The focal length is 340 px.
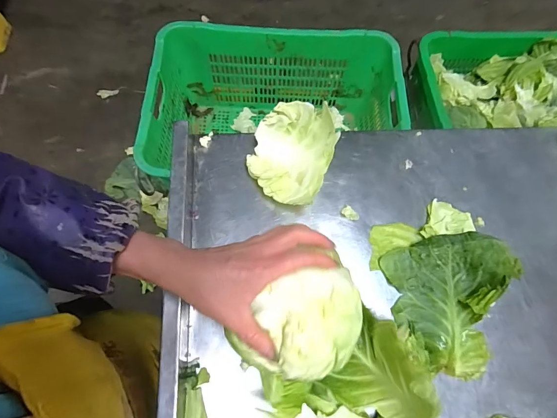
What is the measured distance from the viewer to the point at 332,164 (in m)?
0.502

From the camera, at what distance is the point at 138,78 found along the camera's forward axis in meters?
1.370

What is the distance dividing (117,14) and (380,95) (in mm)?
1266

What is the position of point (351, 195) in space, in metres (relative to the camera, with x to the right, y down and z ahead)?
(0.106, -0.020, 0.489)

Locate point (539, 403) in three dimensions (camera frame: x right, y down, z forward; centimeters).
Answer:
(32.3, 24.2, 41.6)

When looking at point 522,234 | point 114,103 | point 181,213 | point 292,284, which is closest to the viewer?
point 292,284

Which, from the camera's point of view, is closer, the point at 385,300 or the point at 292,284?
the point at 292,284

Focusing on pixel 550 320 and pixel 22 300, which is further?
pixel 550 320

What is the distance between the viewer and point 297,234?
32.1 cm

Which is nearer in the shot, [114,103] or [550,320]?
[550,320]

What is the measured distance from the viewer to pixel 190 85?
3.180 feet

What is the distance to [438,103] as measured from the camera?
80.6cm

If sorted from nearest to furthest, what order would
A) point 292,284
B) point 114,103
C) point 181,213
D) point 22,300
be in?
point 22,300
point 292,284
point 181,213
point 114,103

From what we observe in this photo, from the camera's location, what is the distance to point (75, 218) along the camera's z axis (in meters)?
0.263

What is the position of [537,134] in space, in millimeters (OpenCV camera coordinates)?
(416, -119, 537)

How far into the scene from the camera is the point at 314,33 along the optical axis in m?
0.835

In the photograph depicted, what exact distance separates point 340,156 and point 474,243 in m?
0.215

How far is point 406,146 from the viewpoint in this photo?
51.8 centimetres

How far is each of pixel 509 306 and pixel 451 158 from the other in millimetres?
223

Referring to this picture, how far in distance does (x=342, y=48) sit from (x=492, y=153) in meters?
0.510

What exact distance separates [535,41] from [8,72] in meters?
1.879

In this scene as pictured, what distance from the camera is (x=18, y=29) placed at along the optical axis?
145.0cm

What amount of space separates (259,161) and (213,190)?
0.258ft
